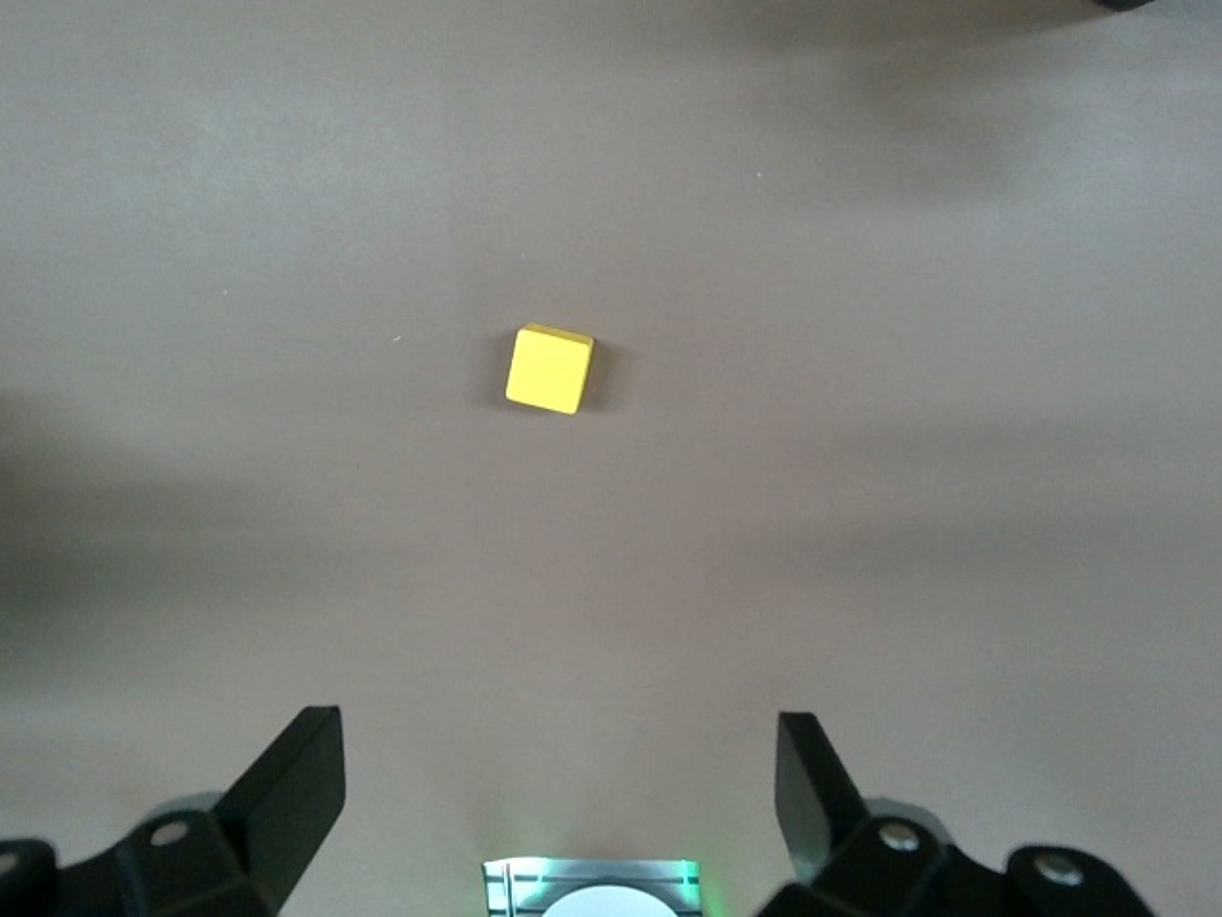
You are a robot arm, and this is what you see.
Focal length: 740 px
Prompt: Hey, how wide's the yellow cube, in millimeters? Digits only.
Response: 51

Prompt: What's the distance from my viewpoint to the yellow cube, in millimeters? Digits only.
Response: 508

